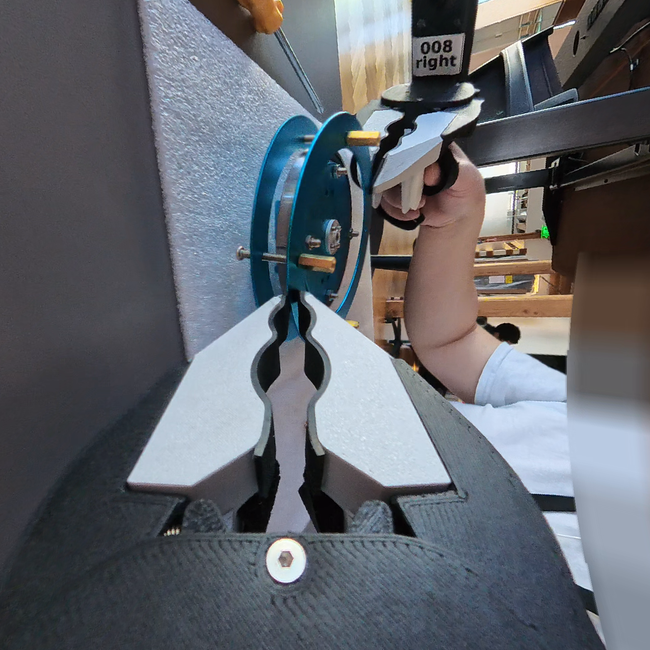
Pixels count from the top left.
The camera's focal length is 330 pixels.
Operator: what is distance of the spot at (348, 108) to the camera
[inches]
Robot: 99.5
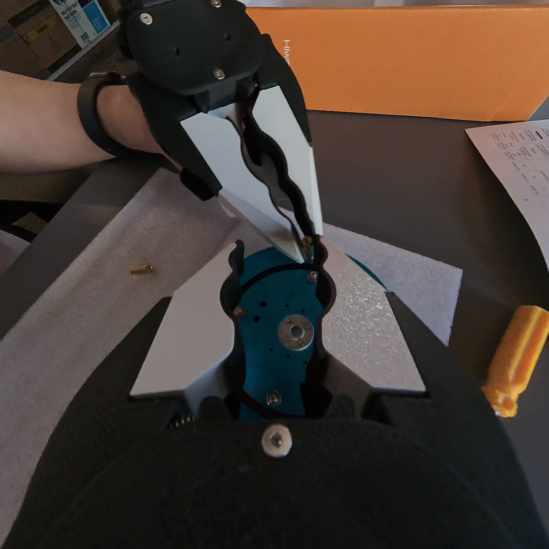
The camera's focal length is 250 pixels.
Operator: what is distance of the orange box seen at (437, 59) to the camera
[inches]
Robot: 7.9
